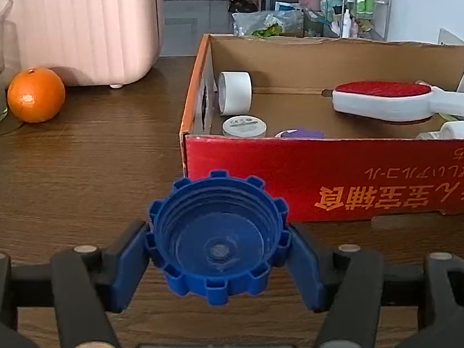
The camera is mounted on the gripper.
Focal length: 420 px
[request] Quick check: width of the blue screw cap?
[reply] 46 mm
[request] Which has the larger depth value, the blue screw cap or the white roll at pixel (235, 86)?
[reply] The white roll
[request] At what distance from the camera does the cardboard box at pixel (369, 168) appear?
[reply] 260 mm
